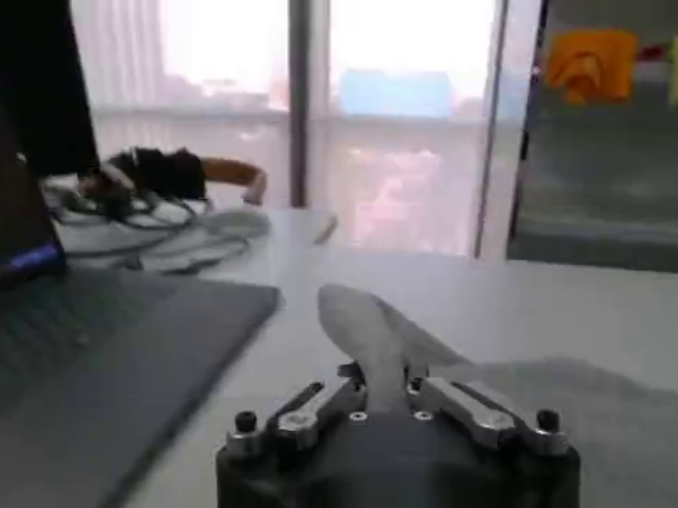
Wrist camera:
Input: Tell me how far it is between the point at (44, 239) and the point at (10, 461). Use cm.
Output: approximately 32.0 cm
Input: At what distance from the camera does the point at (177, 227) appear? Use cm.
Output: approximately 69.9 cm
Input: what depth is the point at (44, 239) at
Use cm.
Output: approximately 49.7 cm
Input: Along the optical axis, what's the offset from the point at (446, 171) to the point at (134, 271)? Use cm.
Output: approximately -123.0 cm
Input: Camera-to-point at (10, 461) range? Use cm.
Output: approximately 24.0 cm
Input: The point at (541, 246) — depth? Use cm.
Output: approximately 148.1 cm
